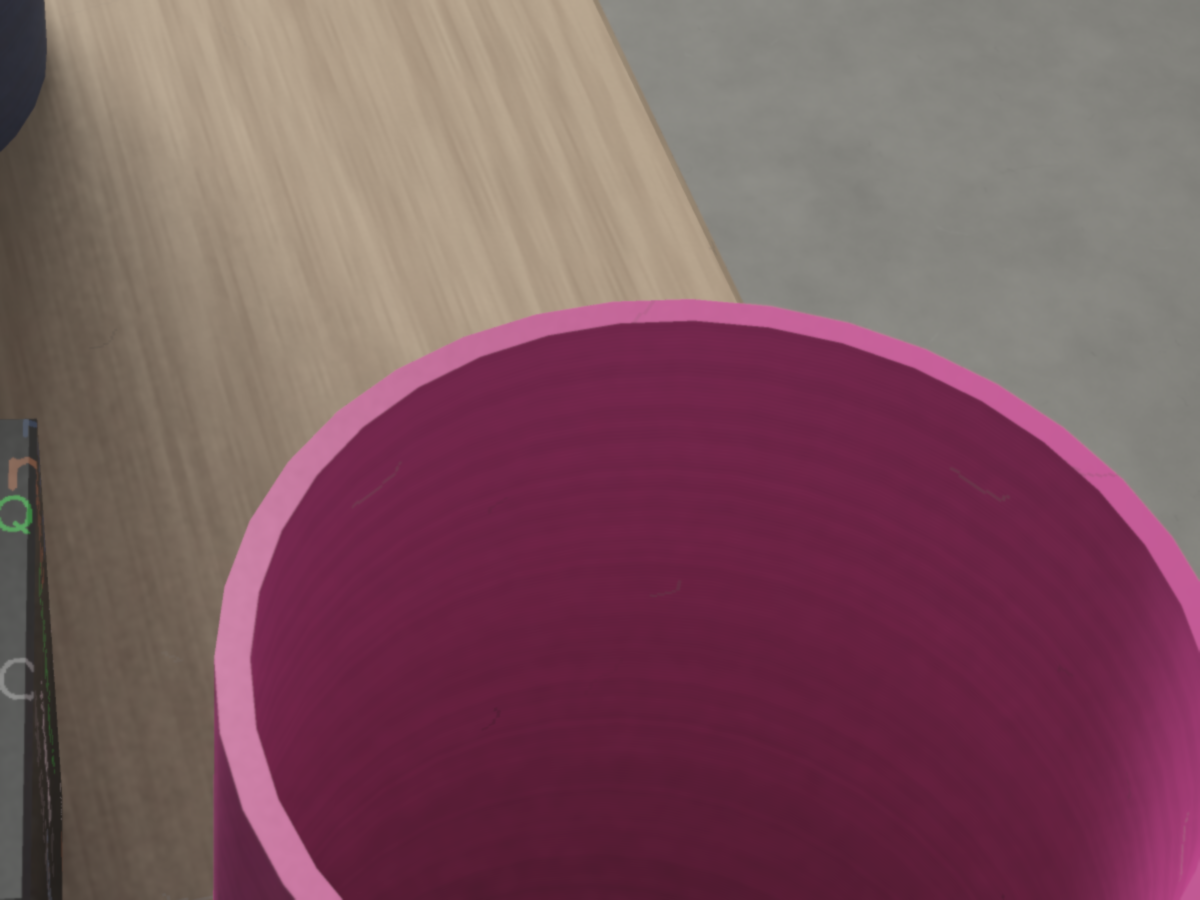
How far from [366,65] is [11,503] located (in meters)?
0.184

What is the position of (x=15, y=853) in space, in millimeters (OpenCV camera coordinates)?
(-55, 38, 256)

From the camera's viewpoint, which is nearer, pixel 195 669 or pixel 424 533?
pixel 424 533

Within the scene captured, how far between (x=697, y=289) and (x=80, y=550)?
0.354 feet

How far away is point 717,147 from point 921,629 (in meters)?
1.310

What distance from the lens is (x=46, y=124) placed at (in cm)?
43.5

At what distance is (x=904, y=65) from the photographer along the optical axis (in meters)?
1.651

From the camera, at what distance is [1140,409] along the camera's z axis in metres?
1.471

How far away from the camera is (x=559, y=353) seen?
26.3 cm

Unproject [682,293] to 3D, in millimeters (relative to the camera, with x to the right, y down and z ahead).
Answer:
(13, -25, 424)

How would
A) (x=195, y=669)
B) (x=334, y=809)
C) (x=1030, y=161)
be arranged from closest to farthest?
1. (x=334, y=809)
2. (x=195, y=669)
3. (x=1030, y=161)

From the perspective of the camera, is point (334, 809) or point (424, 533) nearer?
point (424, 533)

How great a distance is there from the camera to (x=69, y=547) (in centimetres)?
37.7

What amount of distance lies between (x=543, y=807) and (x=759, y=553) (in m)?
0.052

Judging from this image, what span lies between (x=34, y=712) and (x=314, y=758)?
0.029m

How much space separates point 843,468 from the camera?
0.904 ft

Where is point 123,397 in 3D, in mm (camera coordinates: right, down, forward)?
(-70, -8, 397)

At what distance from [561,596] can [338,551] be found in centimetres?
4.0

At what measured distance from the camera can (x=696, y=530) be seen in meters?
0.287

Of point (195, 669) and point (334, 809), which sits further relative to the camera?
point (195, 669)

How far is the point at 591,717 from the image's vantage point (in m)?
0.310

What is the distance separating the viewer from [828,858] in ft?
1.048

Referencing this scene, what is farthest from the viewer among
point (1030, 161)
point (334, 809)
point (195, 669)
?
point (1030, 161)
